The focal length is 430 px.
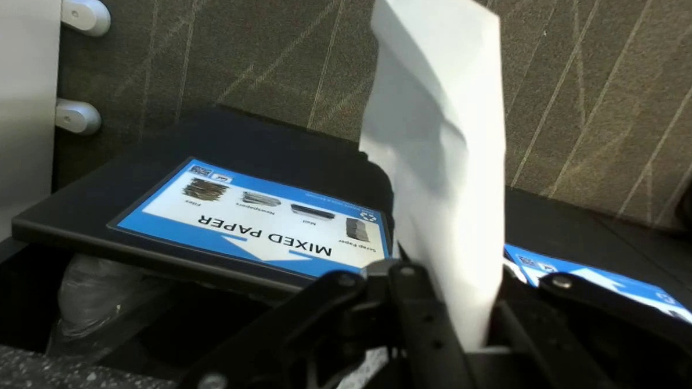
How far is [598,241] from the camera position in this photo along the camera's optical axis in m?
0.824

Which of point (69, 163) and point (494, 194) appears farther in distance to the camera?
point (69, 163)

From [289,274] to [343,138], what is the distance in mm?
637

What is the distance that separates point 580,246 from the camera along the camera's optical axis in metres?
0.761

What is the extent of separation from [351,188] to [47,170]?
0.841 m

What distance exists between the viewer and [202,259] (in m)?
0.391

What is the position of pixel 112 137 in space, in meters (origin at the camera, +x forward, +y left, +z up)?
(1.031, 0.564, 0.138)

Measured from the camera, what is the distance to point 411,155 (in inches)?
5.15

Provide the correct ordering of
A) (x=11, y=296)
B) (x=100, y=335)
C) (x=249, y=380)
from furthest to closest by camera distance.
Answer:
(x=100, y=335), (x=11, y=296), (x=249, y=380)

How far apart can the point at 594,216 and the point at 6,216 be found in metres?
1.351

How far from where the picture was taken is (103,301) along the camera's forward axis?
17.36 inches

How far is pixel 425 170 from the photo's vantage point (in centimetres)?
12.6

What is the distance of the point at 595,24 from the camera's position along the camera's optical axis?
0.895 meters

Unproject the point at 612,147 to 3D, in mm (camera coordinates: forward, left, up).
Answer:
(992, -622, 111)

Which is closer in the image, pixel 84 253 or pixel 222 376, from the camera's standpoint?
pixel 222 376

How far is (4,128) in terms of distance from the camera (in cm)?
86.9

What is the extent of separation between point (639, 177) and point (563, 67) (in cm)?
34.1
